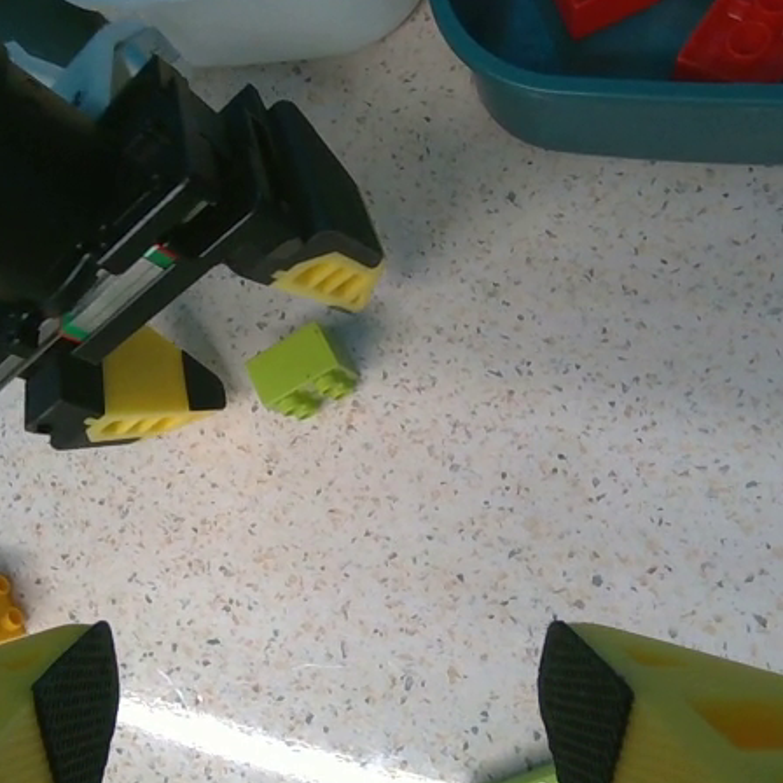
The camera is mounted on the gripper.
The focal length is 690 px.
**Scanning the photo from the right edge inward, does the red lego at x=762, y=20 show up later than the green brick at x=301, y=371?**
no

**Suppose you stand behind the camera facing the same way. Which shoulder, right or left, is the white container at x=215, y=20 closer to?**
left

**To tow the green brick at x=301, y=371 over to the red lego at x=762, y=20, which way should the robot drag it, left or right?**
right

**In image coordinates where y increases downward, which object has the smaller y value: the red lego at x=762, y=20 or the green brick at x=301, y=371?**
the red lego

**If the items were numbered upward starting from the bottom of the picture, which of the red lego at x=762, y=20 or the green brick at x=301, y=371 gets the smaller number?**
the green brick

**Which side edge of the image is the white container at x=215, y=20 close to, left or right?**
left

